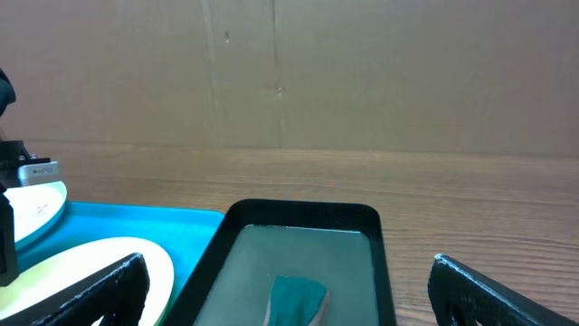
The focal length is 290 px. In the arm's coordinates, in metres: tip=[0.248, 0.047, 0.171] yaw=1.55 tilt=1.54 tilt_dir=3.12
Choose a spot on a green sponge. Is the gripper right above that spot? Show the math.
Green sponge: at (298, 303)
Spot straight below the gripper: below the picture
Gap right in the picture ≈ 0.001 m
Gap up in the picture ≈ 0.106 m
Picture right, in the arm's axes = (cos(yaw), sin(yaw)) = (cos(1.55), sin(1.55)) = (0.021, 1.000)
Picture up, in the arm's axes = (-sin(yaw), cos(yaw)) = (-1.000, 0.021)
Move = gap right · picture right + gap up · picture up = 0.001 · (0.021, 1.000) + 0.106 · (-1.000, 0.021) = (-0.106, 0.003) m
New position = tip + move = (0.248, 0.047) + (-0.106, 0.003) = (0.142, 0.050) m
Length of the move = √((-0.106)² + 0.003²) = 0.106 m
Lined up (within 0.02 m)? 0.106 ≥ 0.02, so no
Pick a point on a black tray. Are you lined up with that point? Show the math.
Black tray: at (251, 212)
Spot straight below the gripper: below the picture
Gap right in the picture ≈ -0.057 m
Gap up in the picture ≈ 0.252 m
Picture right, in the arm's axes = (cos(yaw), sin(yaw)) = (cos(1.55), sin(1.55)) = (0.021, 1.000)
Picture up, in the arm's axes = (-sin(yaw), cos(yaw)) = (-1.000, 0.021)
Move = gap right · picture right + gap up · picture up = -0.057 · (0.021, 1.000) + 0.252 · (-1.000, 0.021) = (-0.253, -0.052) m
New position = tip + move = (0.248, 0.047) + (-0.253, -0.052) = (-0.005, -0.005) m
Length of the move = √((-0.253)² + (-0.052)²) = 0.258 m
Lined up (within 0.02 m)? 0.258 ≥ 0.02, so no
